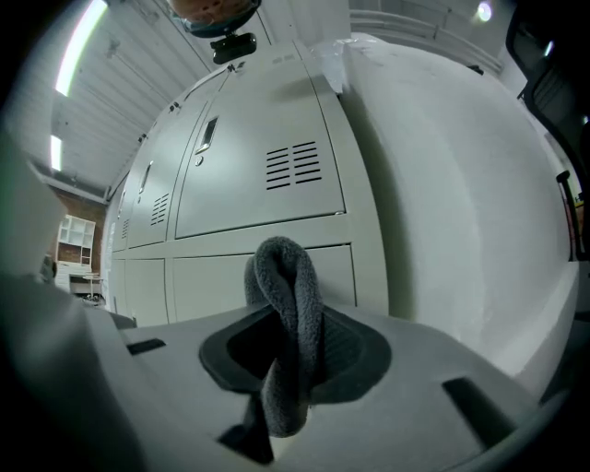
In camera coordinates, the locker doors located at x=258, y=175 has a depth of 17 centimetres.
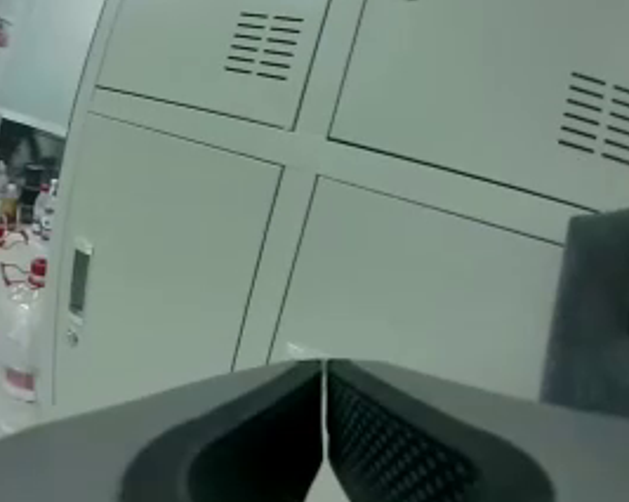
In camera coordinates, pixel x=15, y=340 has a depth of 77 centimetres.
